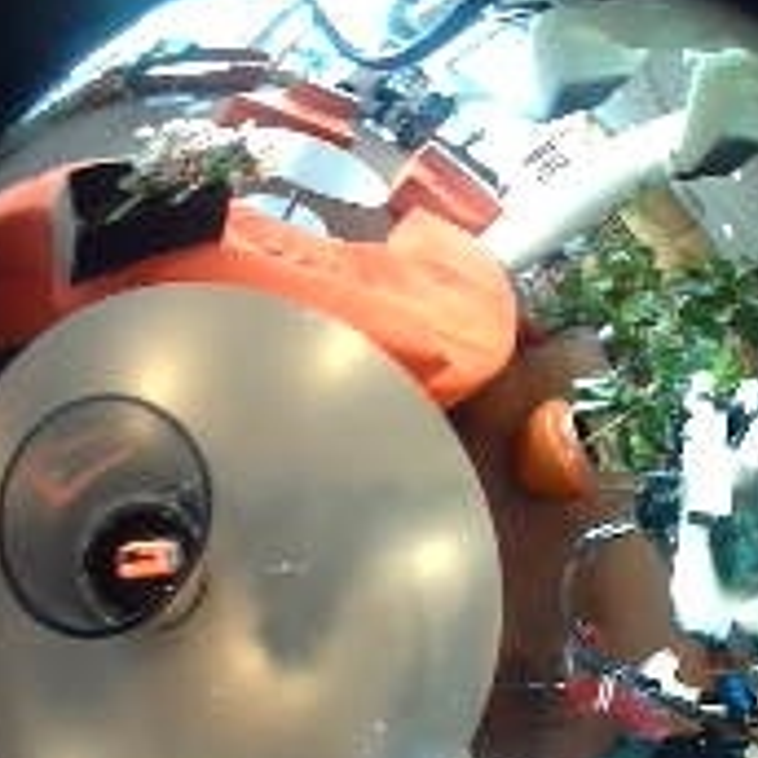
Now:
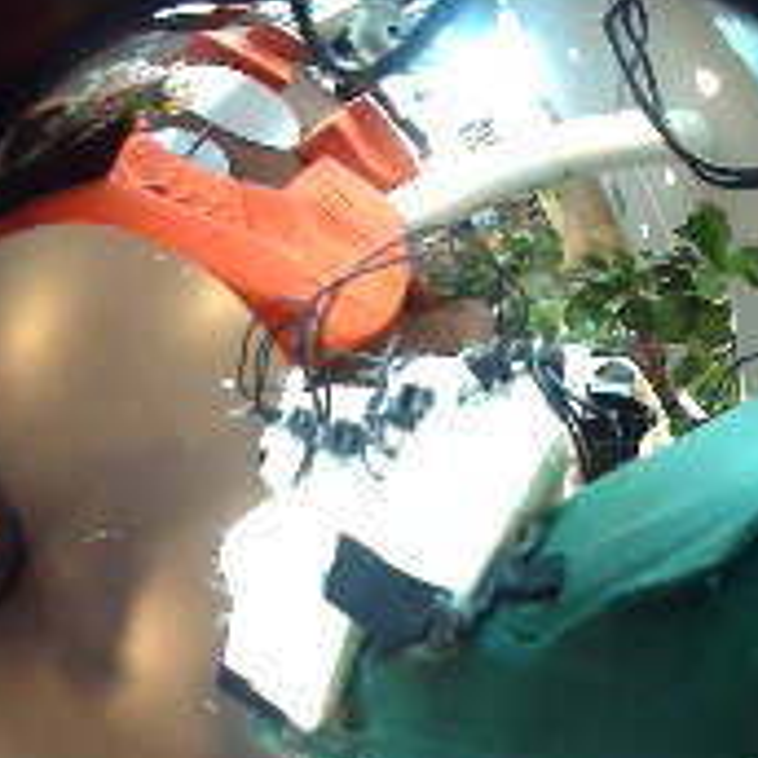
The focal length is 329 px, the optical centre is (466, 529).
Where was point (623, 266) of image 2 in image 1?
[724, 275]
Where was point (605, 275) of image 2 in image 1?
[709, 286]
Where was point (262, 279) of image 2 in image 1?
[396, 332]
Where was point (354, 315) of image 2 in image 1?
[475, 357]
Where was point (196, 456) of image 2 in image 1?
[370, 496]
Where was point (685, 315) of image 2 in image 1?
out of view
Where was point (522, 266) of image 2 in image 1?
[624, 289]
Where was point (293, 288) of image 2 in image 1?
[423, 336]
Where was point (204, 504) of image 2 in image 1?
[381, 539]
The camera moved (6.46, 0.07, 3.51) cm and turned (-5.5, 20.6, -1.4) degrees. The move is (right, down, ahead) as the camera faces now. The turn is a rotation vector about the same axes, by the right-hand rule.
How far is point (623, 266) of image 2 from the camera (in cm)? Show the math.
Match in image 1: (724, 275)
Lens distortion: too large to triangulate
Depth by eye: about 141.0 cm
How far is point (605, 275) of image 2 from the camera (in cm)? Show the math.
Match in image 1: (709, 286)
Lens distortion: too large to triangulate
Depth by eye: about 149.2 cm
